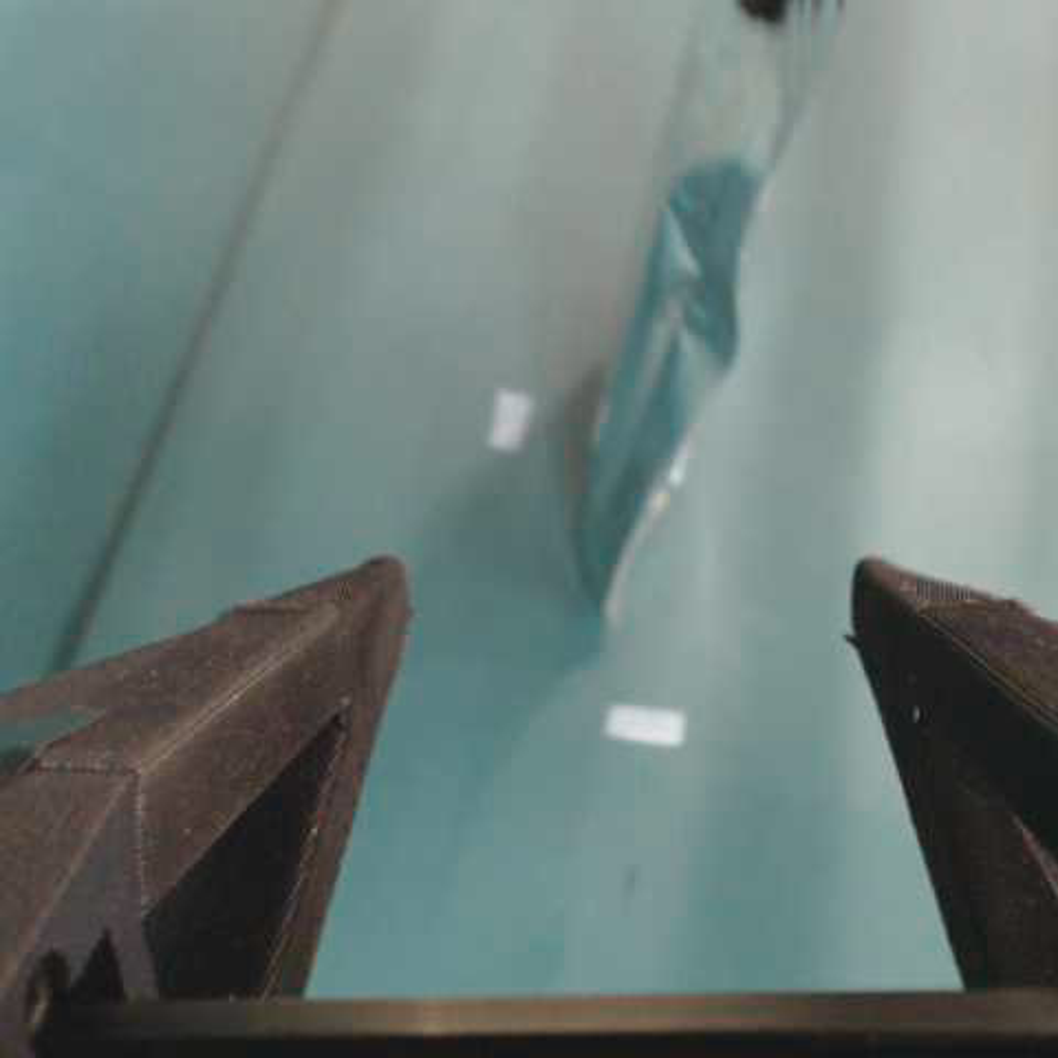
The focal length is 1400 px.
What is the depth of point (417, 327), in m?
0.366
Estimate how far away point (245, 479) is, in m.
0.334
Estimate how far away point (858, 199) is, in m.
0.414
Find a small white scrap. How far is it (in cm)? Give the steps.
Pixel: (644, 726)
Edge pixels: (607, 721), (684, 730)
Size in pixels = √((684 − 607)² + (730 − 721)²) = 78 px
Physical size ≈ 1.7 cm
Distance = focal length × physical size ÷ size in pixels = 1400 × 1.7 ÷ 78 = 30.5 cm
